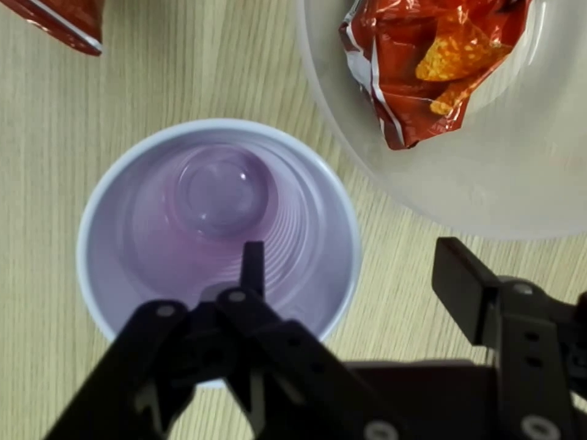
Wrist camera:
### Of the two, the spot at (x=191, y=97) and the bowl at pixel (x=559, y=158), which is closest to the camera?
The closer one is the spot at (x=191, y=97).

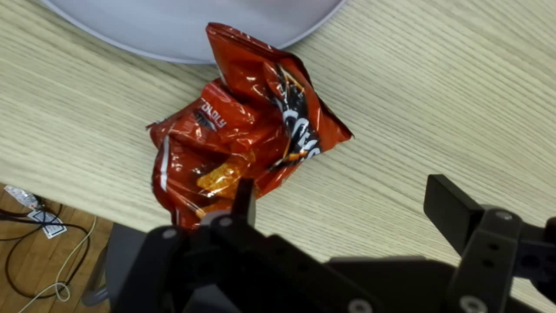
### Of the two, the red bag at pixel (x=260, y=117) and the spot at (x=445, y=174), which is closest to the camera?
The closer one is the red bag at pixel (x=260, y=117).

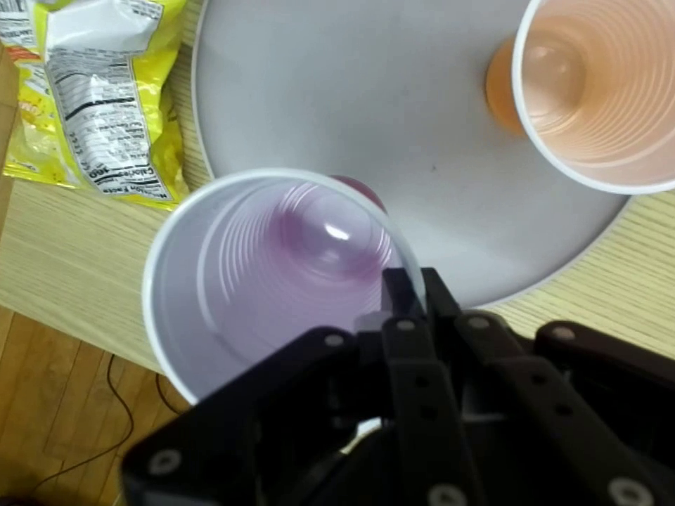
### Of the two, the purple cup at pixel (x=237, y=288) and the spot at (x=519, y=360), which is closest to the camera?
The closer one is the spot at (x=519, y=360).

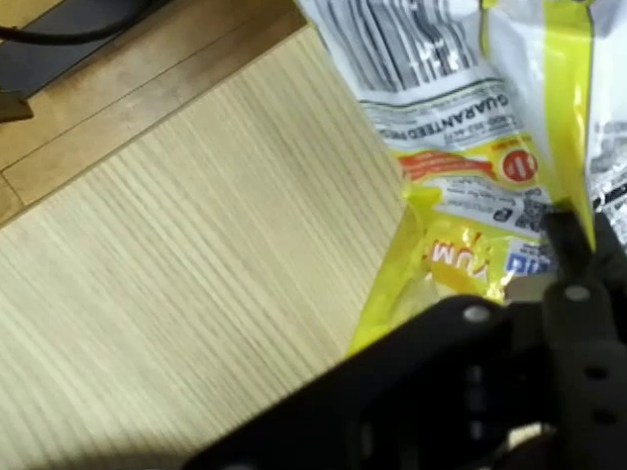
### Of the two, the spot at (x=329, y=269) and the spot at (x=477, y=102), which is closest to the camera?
The closer one is the spot at (x=477, y=102).

